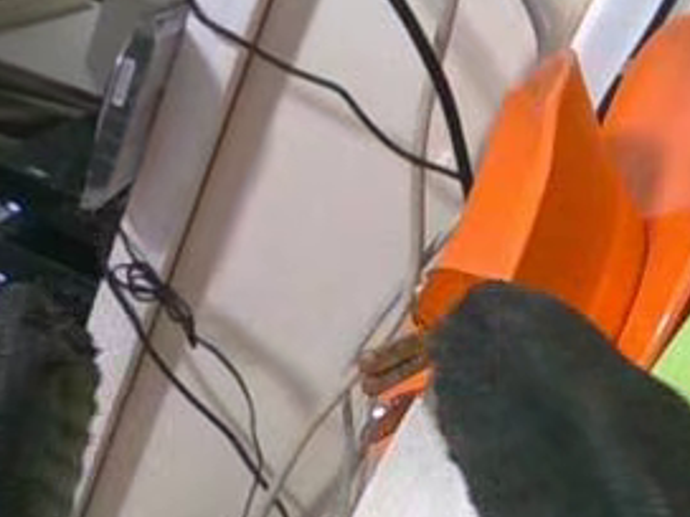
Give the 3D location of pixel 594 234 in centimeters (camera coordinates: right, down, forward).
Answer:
(8.9, -0.8, 39.0)

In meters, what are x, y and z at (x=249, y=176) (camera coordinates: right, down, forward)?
(-0.063, -0.052, 0.652)

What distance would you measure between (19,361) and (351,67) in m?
0.545

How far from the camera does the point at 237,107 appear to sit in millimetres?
633

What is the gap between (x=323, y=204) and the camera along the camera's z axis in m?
0.645

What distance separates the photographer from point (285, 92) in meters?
0.628

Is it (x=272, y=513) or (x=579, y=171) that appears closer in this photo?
(x=579, y=171)

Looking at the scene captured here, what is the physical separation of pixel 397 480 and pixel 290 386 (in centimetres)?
36.5

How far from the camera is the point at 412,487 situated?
0.328 meters

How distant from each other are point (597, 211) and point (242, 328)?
1.120 ft

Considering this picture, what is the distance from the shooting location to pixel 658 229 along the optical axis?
1.365 ft

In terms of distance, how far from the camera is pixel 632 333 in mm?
388

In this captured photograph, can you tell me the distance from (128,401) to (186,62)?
25.9cm

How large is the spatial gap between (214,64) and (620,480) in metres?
0.547

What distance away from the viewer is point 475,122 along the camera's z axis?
620mm

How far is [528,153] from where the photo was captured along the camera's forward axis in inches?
19.46

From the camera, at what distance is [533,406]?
86 millimetres

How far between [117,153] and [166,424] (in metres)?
0.225

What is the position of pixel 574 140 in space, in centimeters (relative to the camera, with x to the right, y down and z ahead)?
(8.0, -4.2, 38.3)

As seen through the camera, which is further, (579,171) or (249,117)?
(249,117)
